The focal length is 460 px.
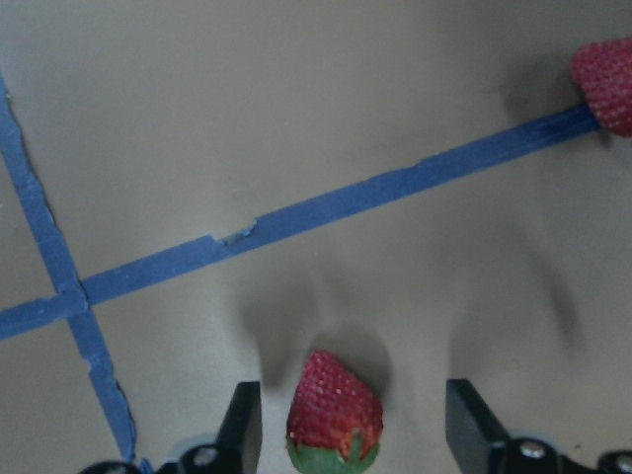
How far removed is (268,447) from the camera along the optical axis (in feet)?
0.539

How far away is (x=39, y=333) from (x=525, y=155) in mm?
180

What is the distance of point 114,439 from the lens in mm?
166

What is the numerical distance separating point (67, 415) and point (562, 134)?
0.198 metres

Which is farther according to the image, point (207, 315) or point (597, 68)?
point (207, 315)

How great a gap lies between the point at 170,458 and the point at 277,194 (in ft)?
0.338

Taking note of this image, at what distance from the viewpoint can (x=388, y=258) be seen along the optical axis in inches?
6.17

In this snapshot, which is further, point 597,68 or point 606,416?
point 606,416

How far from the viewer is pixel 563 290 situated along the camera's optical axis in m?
0.156

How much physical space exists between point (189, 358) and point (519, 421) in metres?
0.119

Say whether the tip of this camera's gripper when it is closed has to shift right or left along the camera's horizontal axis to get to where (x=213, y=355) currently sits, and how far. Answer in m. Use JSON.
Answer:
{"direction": "left", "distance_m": 0.049}

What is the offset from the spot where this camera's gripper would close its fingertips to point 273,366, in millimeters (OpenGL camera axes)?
(-28, 13, -1)

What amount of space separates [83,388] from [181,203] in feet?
0.249

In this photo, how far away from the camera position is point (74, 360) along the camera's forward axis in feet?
0.536

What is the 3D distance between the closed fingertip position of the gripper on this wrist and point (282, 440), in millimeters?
29

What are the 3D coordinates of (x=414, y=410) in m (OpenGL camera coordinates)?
(0.034, -0.060, -0.161)

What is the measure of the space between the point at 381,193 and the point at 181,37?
0.085 m

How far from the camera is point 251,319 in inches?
6.31

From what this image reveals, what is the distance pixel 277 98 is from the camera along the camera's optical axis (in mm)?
153

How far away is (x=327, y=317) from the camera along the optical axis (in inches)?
6.27

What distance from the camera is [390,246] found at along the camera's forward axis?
0.156 m

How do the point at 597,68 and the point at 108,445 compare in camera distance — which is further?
the point at 108,445

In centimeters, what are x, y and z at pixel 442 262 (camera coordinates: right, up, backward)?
(4.3, -0.8, -15.6)

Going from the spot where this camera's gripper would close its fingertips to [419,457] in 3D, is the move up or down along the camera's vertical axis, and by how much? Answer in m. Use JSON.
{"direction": "down", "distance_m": 0.020}

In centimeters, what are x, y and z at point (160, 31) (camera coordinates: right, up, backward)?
(-5.2, 6.9, -15.2)
